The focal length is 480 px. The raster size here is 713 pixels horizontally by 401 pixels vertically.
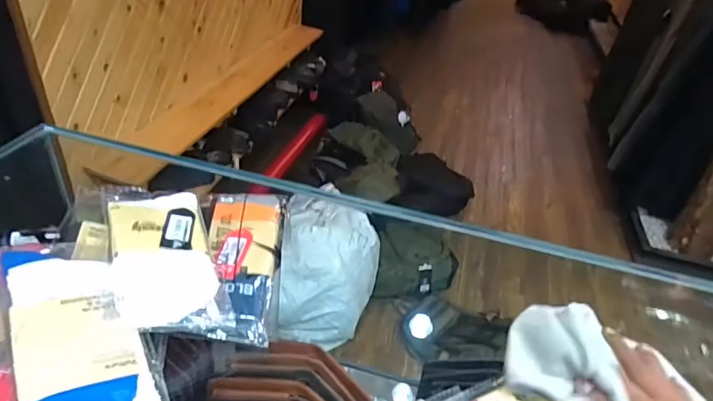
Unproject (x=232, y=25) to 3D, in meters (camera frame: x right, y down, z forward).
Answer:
(-0.540, -0.763, 2.101)

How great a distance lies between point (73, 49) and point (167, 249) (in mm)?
1170

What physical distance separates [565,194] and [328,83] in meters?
1.450

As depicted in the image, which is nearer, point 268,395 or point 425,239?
point 268,395

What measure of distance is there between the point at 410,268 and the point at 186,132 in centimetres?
102.1

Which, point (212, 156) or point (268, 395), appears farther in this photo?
point (212, 156)

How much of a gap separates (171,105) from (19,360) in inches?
64.35

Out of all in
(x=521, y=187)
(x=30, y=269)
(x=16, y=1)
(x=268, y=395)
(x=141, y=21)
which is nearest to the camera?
(x=30, y=269)

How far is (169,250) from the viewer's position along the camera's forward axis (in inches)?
17.51

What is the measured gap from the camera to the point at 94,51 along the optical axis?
1.405 meters

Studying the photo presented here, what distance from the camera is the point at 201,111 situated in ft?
6.164

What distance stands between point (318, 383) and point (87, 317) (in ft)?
1.086

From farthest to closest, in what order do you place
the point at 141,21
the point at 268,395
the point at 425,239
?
the point at 425,239 → the point at 141,21 → the point at 268,395

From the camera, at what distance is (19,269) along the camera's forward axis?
1.285 feet

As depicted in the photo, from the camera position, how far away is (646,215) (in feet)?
8.128

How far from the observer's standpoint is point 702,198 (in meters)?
2.143

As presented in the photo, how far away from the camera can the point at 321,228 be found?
1729mm

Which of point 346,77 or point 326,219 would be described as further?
point 346,77

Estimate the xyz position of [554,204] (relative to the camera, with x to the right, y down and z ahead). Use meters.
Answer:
(1.084, 0.020, 2.641)

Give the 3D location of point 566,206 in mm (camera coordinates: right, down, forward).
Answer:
(1137, 34, 2616)

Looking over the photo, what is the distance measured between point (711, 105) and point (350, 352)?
6.130 feet

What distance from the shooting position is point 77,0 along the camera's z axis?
1312mm

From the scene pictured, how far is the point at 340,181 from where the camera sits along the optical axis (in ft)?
6.882
